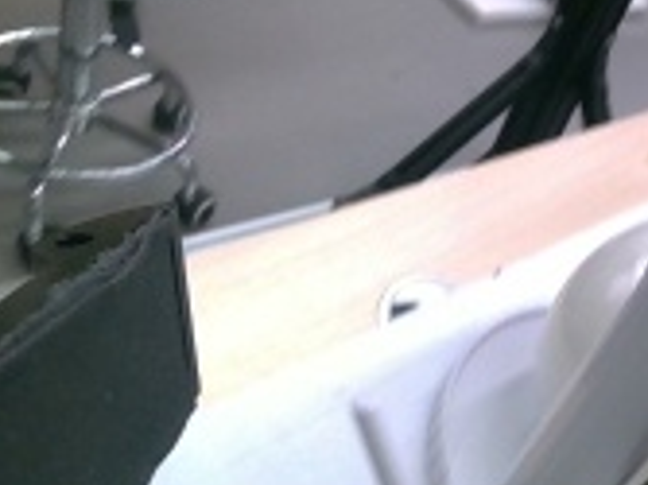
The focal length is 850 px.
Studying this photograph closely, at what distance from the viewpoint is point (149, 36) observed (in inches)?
64.85

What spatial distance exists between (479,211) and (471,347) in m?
0.131

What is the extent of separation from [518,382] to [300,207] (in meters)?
1.073

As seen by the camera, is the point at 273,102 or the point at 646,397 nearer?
the point at 646,397

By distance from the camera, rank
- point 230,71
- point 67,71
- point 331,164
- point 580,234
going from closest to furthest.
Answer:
point 580,234
point 67,71
point 331,164
point 230,71

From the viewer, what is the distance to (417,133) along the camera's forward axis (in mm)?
1651

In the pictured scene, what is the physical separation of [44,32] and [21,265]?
349mm

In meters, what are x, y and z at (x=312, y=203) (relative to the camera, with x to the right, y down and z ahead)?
(-0.013, -0.065, 1.429)

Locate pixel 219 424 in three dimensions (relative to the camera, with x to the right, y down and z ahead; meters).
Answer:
(-0.036, 0.066, 0.325)

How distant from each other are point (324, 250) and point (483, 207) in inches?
4.26

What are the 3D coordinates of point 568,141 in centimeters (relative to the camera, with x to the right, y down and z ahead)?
(16.7, -6.9, 55.7)

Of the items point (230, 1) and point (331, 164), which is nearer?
point (331, 164)

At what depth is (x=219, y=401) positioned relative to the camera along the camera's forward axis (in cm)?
33.3

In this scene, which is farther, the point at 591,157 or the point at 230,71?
the point at 230,71

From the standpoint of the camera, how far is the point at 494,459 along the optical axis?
0.328m

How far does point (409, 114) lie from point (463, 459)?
141.1cm

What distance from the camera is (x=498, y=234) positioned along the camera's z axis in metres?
0.468

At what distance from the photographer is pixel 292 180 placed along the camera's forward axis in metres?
1.458

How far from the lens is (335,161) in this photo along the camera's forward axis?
152.9cm

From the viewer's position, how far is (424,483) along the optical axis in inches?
12.49

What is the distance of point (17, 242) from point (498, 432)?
96.5 centimetres

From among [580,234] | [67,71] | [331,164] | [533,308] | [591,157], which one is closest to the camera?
[533,308]

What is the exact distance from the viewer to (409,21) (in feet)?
6.477
